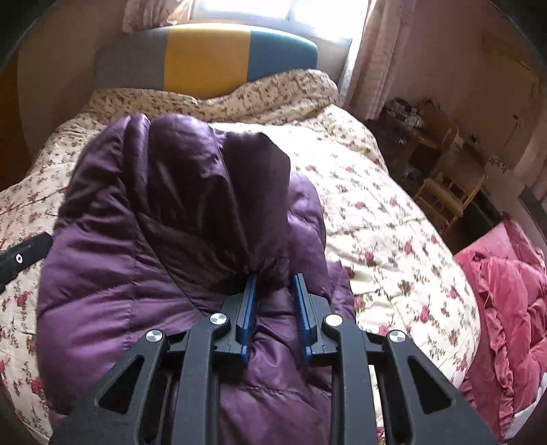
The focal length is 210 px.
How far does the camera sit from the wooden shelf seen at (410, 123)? Estimated at 118.8 cm.
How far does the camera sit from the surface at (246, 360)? Estimated at 6.3 cm.
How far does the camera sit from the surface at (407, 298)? Estimated at 22.9 cm.
